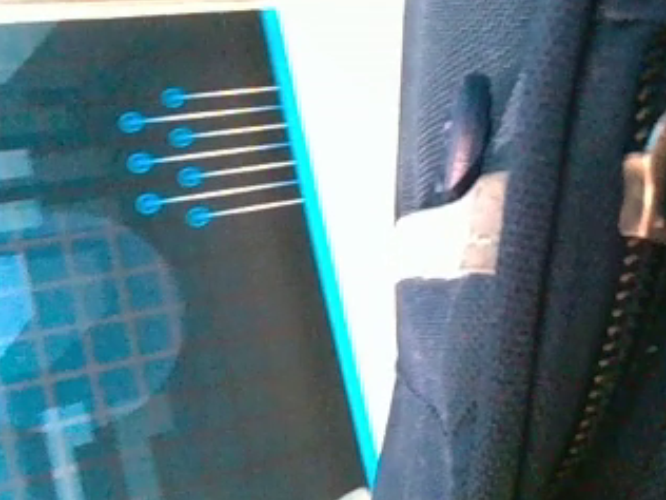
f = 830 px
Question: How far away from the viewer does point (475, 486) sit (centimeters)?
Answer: Roughly 7.7 centimeters from the viewpoint.

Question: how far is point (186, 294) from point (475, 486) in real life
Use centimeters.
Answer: Around 68.3 centimeters, point to point.

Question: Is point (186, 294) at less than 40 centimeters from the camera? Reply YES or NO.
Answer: NO.

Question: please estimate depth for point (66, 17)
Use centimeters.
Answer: Its depth is about 75.0 centimeters.

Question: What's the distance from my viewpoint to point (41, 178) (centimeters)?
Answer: Roughly 72.7 centimeters.

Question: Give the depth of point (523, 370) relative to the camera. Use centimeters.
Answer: The camera is 7.4 centimeters from point (523, 370).

